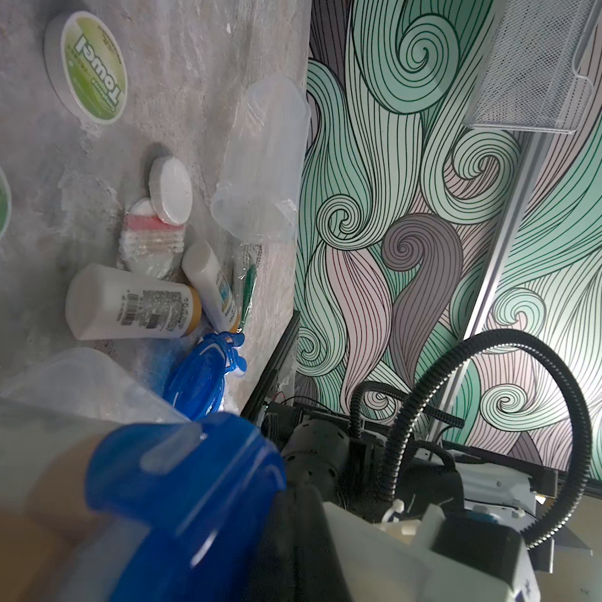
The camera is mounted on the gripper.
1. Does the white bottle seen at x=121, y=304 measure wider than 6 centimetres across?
No.
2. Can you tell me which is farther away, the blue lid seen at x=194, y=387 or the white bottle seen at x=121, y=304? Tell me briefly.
The blue lid.
